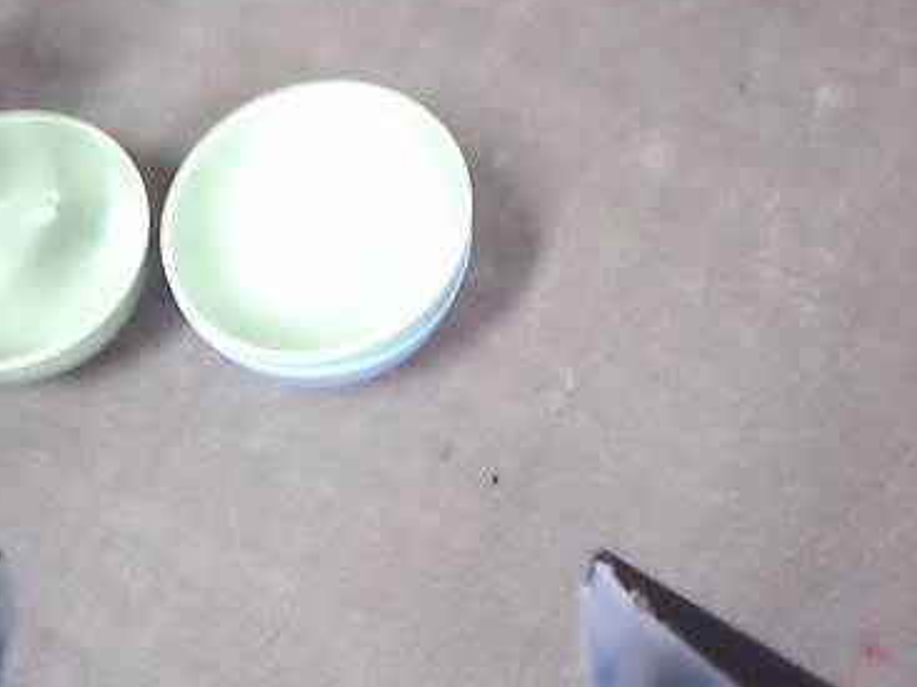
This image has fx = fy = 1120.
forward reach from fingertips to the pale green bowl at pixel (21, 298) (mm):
408
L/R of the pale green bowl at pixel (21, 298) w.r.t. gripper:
left
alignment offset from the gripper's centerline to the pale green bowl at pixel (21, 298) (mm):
135 to the left and 97 down
